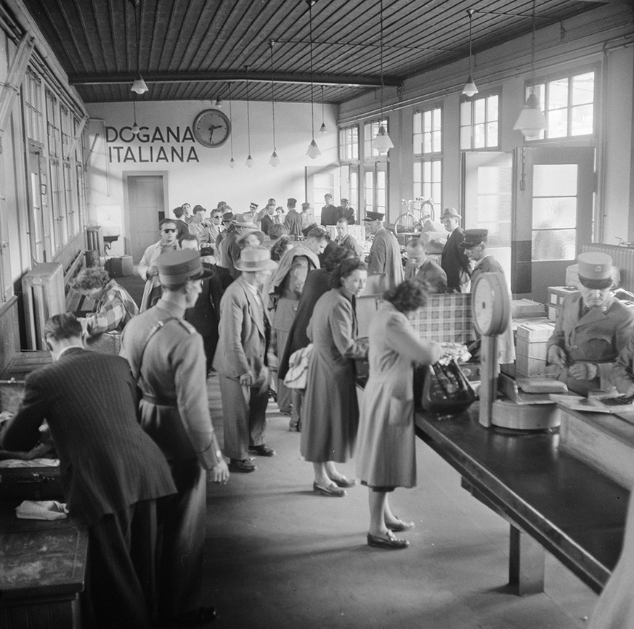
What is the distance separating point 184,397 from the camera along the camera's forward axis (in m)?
3.08

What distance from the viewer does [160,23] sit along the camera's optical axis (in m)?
9.26

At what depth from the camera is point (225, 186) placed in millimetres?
18766

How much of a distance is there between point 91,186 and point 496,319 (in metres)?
16.5

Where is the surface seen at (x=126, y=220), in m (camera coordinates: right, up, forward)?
(-4.74, 2.34, 18.53)

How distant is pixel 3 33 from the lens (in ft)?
21.7

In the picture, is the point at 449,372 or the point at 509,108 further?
the point at 509,108

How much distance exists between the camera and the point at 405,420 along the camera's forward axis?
12.3 feet

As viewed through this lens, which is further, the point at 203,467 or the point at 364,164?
the point at 364,164

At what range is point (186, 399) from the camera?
3076 millimetres

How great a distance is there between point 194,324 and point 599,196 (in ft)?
16.5

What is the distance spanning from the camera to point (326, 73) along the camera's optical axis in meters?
13.8

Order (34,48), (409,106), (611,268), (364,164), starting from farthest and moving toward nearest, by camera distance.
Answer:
(364,164) → (409,106) → (34,48) → (611,268)

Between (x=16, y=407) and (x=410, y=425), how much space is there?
7.56 feet

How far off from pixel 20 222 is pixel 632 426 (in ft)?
19.9

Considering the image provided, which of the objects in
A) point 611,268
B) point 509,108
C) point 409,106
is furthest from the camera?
point 409,106

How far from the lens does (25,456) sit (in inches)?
141

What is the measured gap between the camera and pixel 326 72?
13.6 m

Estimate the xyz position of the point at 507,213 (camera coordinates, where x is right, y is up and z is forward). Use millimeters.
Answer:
(2286, 1208, 8898)

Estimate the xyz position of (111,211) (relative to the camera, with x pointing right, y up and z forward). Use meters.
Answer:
(-5.07, 2.54, 18.34)

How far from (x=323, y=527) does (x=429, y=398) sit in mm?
1295

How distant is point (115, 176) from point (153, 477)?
644 inches

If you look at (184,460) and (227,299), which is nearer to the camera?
(184,460)
